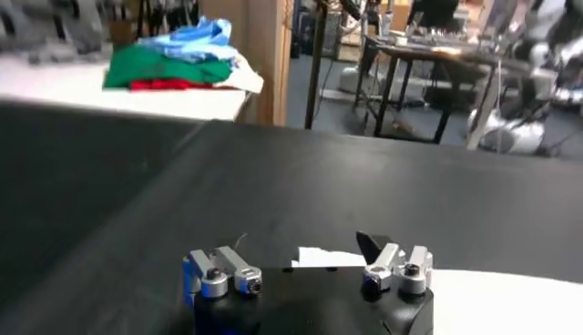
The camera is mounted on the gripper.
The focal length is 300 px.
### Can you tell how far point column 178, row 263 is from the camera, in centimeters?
Approximately 25.4cm.

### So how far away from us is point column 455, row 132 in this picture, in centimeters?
Approximately 292.4cm.

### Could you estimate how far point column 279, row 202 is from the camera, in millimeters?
Approximately 345mm.

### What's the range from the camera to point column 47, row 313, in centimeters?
Approximately 20.5cm.

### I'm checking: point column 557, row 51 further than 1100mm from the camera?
Yes.

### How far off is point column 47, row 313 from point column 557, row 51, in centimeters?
Approximately 296.9cm.

